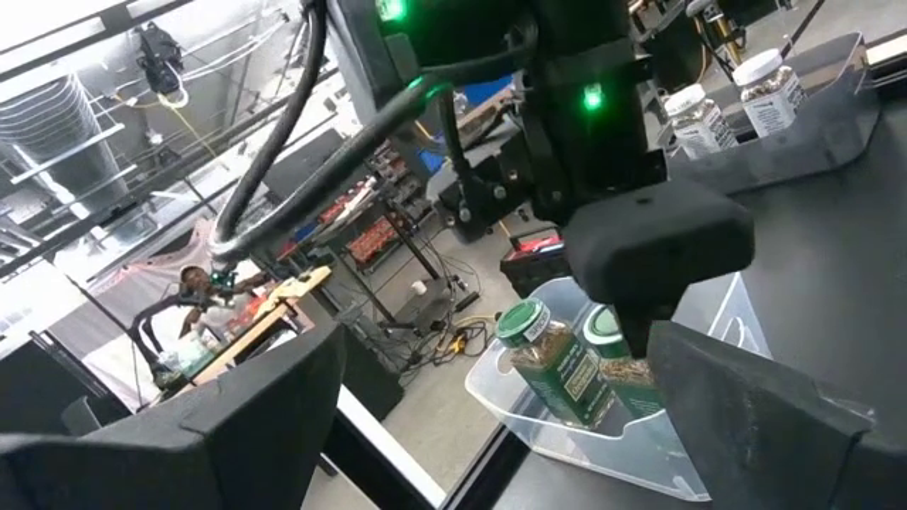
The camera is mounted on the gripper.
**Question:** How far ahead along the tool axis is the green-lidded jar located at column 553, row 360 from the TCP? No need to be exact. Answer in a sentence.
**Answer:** The approach-axis offset between the TCP and the green-lidded jar located at column 553, row 360 is 20 centimeters.

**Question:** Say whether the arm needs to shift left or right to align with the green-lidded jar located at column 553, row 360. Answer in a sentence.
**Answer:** The lateral correction needed for the green-lidded jar located at column 553, row 360 is to the right.

